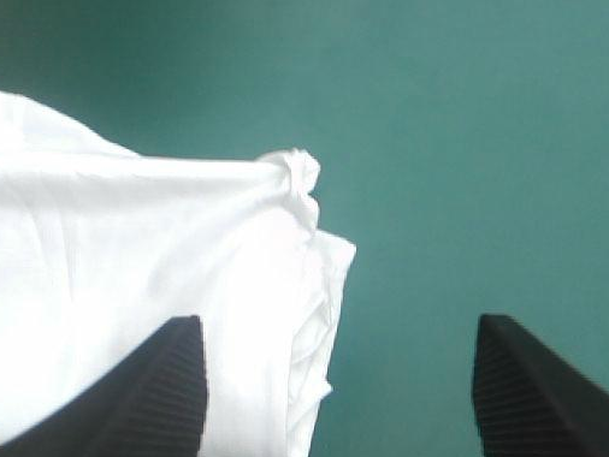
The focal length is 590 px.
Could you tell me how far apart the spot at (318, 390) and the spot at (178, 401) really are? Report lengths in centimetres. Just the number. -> 23.7
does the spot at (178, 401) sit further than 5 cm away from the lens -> yes
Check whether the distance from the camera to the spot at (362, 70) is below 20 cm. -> no
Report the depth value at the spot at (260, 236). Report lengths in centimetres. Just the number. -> 34.5
